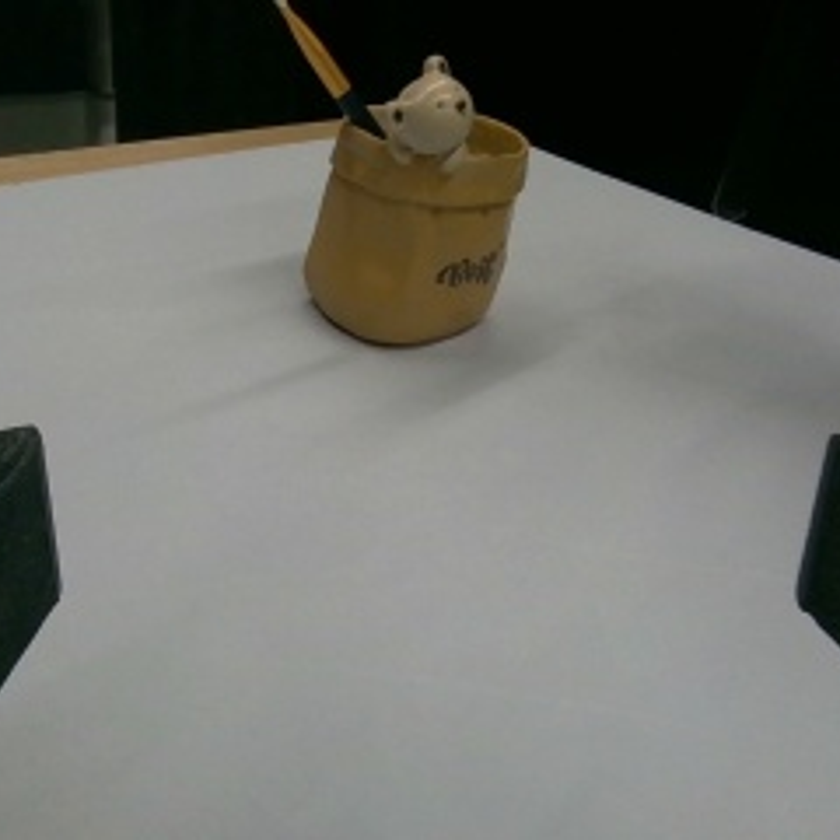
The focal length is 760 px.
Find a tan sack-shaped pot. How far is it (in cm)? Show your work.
Location: (407, 246)
Edges: (325, 206), (505, 247)
Span in the image = √((505 − 325)² + (247 − 206)²) = 185 px
Actual span ≈ 7.4 cm
Distance from the camera = focal length × actual span ÷ span in the image = 760 × 7.4 ÷ 185 = 30.4 cm
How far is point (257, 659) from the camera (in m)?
0.181
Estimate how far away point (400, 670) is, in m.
0.185
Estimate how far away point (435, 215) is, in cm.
27.9
